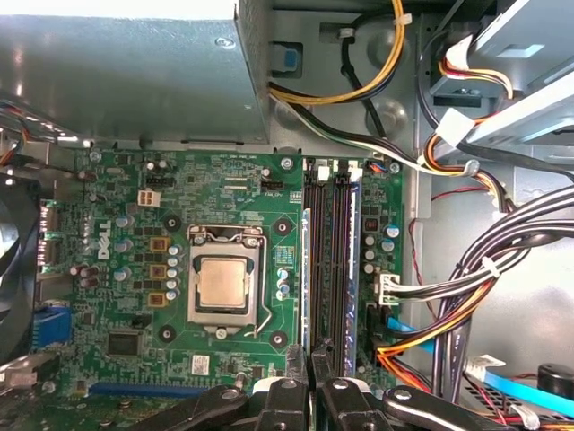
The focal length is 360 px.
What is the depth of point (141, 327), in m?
0.239
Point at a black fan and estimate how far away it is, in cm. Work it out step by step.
Pixel: (19, 192)
Edge pixels: (20, 179), (20, 356)
Apparent span = 356 - 179 = 177 px
Physical span ~ 9.1 cm
Depth = focal length * physical span / apparent span = 360 * 9.1 / 177 = 18.5 cm
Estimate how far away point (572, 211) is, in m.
0.169
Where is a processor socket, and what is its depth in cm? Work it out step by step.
Pixel: (228, 262)
Edge pixels: (226, 332), (227, 225)
Apparent span = sqrt((227 - 226)**2 + (332 - 225)**2) = 107 px
Physical span ~ 7.1 cm
Depth = focal length * physical span / apparent span = 360 * 7.1 / 107 = 23.9 cm
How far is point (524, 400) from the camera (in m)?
0.193
